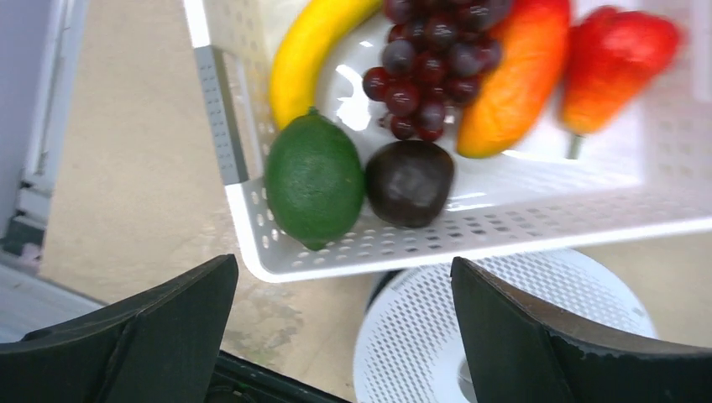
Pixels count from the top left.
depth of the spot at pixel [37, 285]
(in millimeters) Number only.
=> 338
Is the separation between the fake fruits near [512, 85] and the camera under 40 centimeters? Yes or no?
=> yes
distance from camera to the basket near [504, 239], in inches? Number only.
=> 8.5
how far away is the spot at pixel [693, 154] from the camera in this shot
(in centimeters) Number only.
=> 22.0
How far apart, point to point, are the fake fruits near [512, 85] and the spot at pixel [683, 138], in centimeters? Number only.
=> 11.6
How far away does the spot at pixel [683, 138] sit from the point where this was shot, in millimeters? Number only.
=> 226
